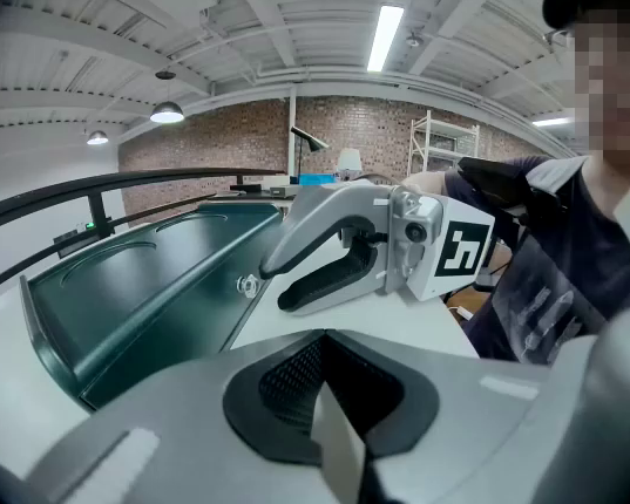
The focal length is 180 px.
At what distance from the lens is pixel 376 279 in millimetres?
157

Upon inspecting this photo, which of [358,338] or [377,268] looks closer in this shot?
[358,338]

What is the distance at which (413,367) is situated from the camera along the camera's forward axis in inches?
2.45

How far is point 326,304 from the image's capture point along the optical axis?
15.3 centimetres

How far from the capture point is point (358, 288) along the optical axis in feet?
0.514

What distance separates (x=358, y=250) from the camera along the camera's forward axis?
0.162 m

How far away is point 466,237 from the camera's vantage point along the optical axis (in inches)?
4.86

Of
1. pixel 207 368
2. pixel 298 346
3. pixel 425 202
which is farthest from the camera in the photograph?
pixel 425 202

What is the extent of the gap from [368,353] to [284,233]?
0.296 feet

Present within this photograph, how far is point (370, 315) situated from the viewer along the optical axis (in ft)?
0.503

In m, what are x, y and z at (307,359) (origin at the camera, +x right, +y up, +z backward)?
(-0.004, -0.060, -0.090)

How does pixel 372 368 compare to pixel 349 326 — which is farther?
pixel 349 326

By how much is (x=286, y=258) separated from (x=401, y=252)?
0.313ft

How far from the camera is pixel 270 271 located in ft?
0.404

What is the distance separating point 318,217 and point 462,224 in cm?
11.8

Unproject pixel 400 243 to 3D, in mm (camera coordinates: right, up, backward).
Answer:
(71, 7, -139)
